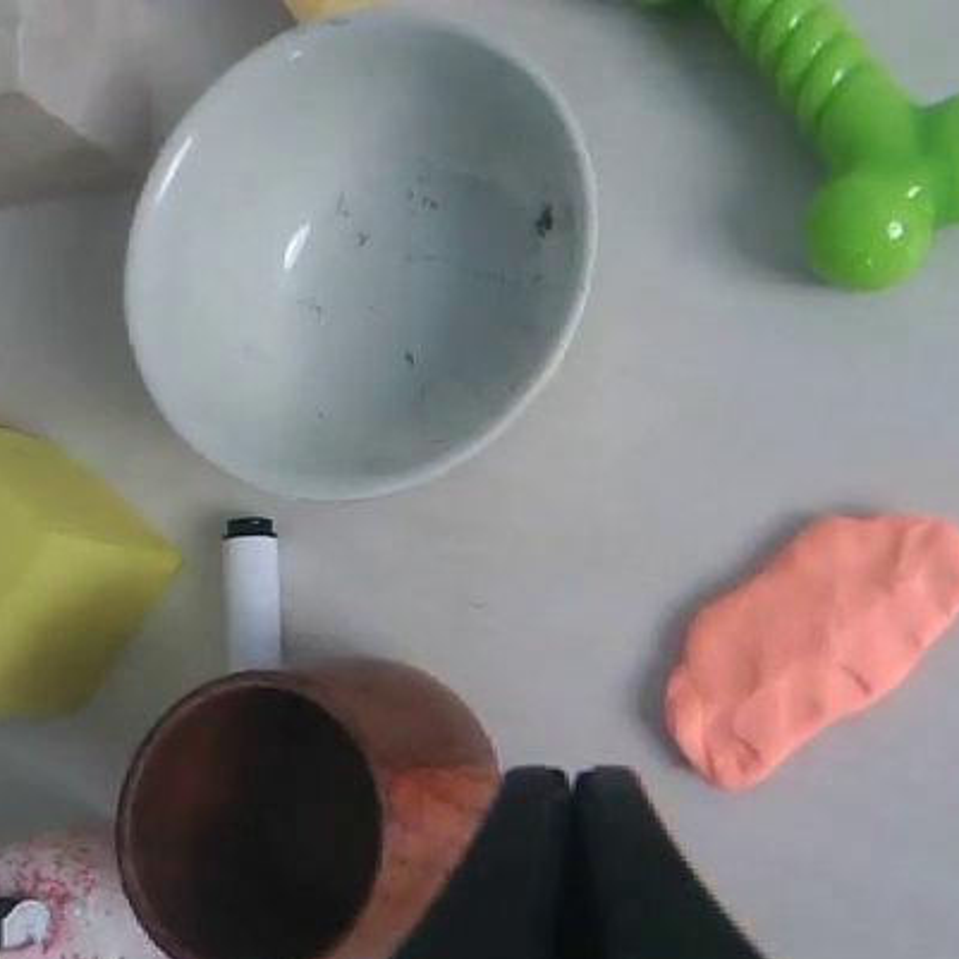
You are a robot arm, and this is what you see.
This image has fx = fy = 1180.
Operator: To head to the green bone toy, should the clay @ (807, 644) move down or up in the image?
[1] up
[2] down
Robot: 1
Operator: Tell me: which way should the gripper move sideways to avoid the clay, left or right?
[1] right
[2] left
Robot: 2
Operator: Does 0.084 metres of forward motion overshoot the green bone toy, in terms of where the gripper's fingertips end up?
[1] Yes
[2] No
Robot: 2
Operator: Suppose the gripper extends 0.09 metres forward. Do the fingertips end up beyond the point level with the clay?
[1] No
[2] Yes
Robot: 1
